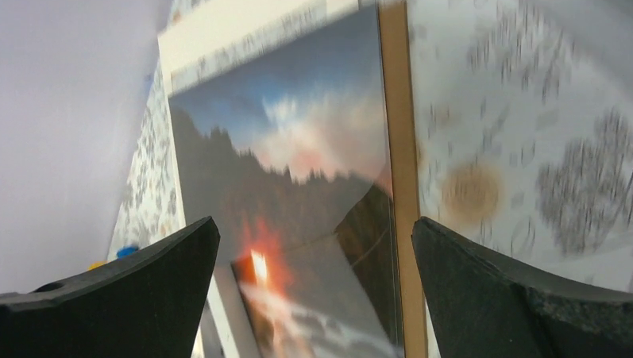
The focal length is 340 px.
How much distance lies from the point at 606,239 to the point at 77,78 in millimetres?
492

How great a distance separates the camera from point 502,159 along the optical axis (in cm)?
15.6

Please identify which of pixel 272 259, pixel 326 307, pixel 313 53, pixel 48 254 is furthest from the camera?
pixel 48 254

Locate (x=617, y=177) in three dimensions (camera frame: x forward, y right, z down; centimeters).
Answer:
(12.9, 11.4, -0.1)

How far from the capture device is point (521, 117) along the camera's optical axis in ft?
0.488

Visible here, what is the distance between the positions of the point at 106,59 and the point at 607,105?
18.05 inches

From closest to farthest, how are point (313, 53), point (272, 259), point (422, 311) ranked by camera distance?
point (422, 311)
point (313, 53)
point (272, 259)

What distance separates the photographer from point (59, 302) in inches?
2.38

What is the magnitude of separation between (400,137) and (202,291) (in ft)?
0.418

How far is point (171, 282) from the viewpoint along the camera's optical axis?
10.0 centimetres

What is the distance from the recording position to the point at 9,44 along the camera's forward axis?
0.333 m

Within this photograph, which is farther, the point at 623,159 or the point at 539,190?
the point at 539,190

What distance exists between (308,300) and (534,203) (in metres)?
0.177

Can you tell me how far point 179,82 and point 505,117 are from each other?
1.105ft

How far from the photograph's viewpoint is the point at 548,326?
6.1cm

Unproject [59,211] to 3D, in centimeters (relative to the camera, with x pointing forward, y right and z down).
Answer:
(55.8, -42.4, 5.4)

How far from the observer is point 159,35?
15.96 inches

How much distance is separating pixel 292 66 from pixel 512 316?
21.4 cm

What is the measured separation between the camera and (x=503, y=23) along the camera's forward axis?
0.149 m

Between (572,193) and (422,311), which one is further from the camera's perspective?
(422,311)

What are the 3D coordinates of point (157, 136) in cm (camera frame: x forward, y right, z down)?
(45.0, -20.9, -5.5)

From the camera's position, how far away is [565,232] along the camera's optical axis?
14.3 centimetres
